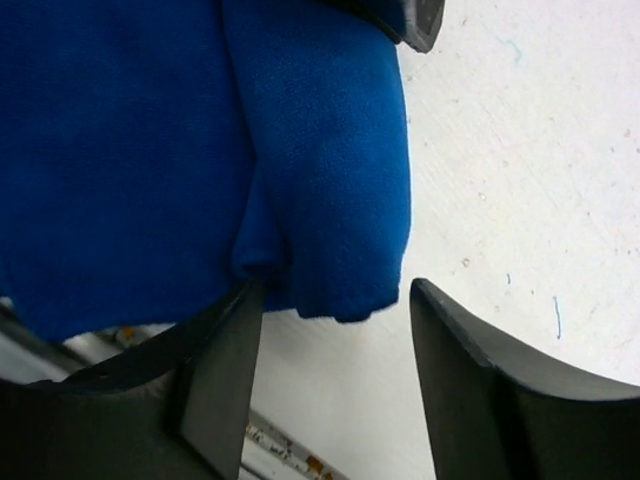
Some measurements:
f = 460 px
Say which is more distant from the camera: point <514, 385> or point <251, 187>.
Answer: point <251, 187>
Point <84, 86> — depth? Give it in centimetres. Number only.
Answer: 14.7
closer to camera: point <291, 158> or point <210, 354>?
Answer: point <210, 354>
Between point <210, 354> and point <384, 406>, how far is it? Give it in centimetres. Number only.
Answer: 13.8
what depth is point <475, 111> at
Give it in centimetres. Number only.
Answer: 23.5
What depth does the camera see point <384, 406> at? Give it in centimetres. Number only.
Answer: 20.9
